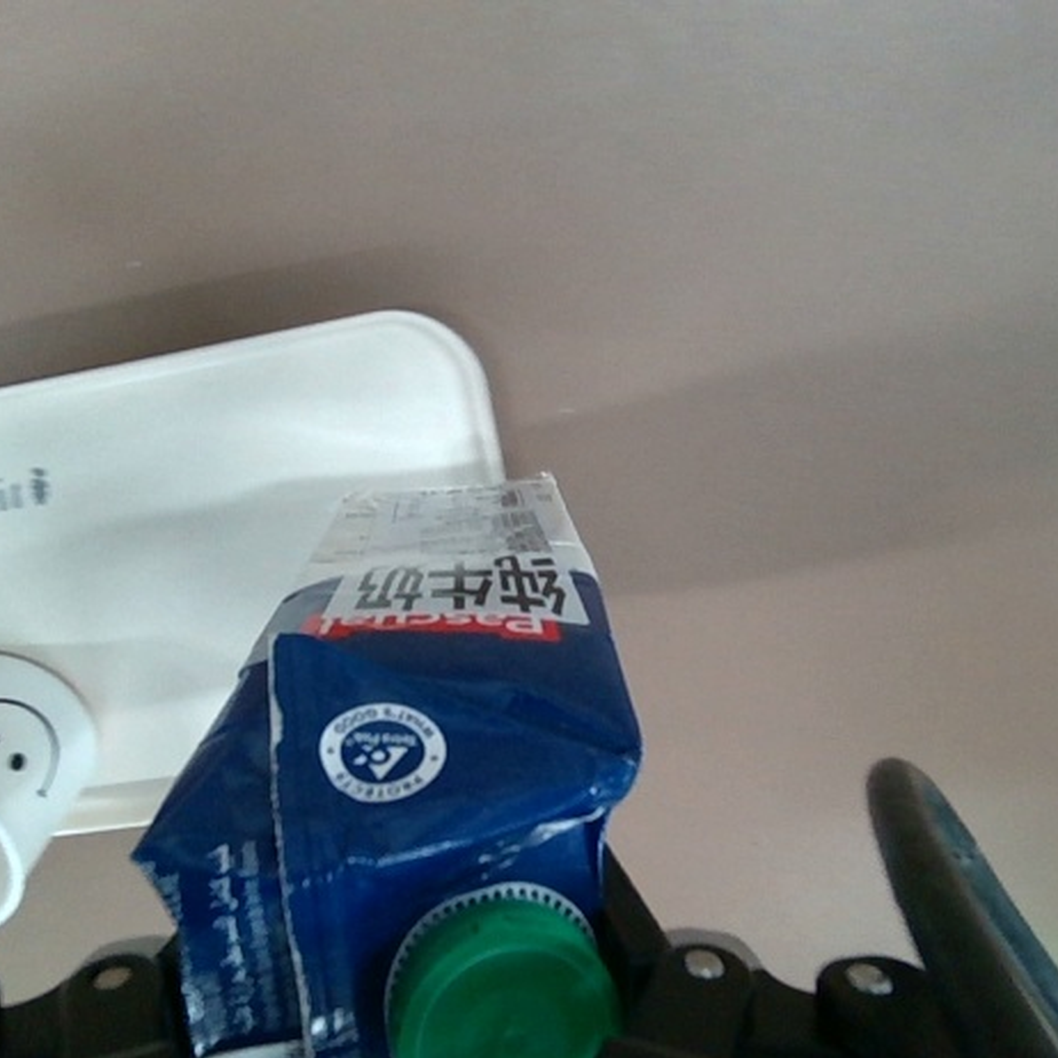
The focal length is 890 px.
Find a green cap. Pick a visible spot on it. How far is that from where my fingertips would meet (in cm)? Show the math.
Where the fingertips would meet: at (430, 876), depth ≈ 16.4 cm
Green cap: at (500, 1008), depth ≈ 11.2 cm
Forward = object depth - fingertip depth = 11.2 - 16.4 = -5.2 cm
Right of the fingertips ≈ 1.2 cm
Down from the fingertips ≈ -0.2 cm
Straight-line distance = √(forward² + right² + down²) = √((-5.2)² + 1.2² + (-0.2)²) = 5.3 cm
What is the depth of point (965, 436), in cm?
35.1
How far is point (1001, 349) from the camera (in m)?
0.336
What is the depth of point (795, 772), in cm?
42.3
